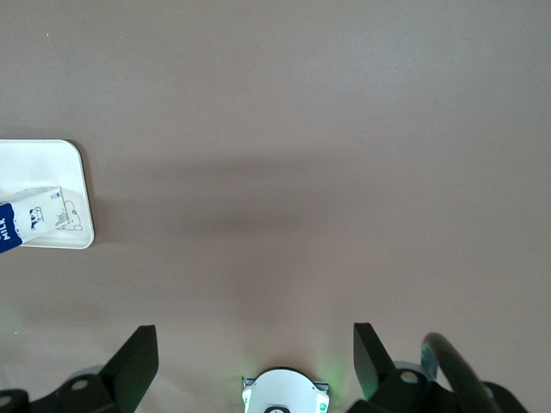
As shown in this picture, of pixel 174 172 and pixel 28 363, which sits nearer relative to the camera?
pixel 174 172

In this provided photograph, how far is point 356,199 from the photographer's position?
0.577 meters

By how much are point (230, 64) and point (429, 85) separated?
12.43 inches

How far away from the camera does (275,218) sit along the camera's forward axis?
608mm

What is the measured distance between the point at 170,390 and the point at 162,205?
45.1 cm

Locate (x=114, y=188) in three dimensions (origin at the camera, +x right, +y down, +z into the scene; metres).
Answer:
(-0.311, -0.036, 0.635)

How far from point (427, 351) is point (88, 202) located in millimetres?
679

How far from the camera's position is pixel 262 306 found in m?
0.666

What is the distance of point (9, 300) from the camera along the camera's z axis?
2.475 feet

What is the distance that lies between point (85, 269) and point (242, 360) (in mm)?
385

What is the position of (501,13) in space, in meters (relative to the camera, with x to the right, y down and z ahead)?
(0.319, -0.278, 0.471)

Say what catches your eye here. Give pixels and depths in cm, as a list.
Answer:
- milk (30, 222): 58.0 cm
- tray (43, 163): 63.5 cm

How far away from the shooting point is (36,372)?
81.1 cm

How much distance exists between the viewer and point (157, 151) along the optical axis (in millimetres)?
601

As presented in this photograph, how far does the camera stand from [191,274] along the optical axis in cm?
66.7

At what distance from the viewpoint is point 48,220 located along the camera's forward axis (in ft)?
2.026

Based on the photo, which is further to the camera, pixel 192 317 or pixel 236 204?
pixel 192 317

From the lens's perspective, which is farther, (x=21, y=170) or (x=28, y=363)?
(x=28, y=363)
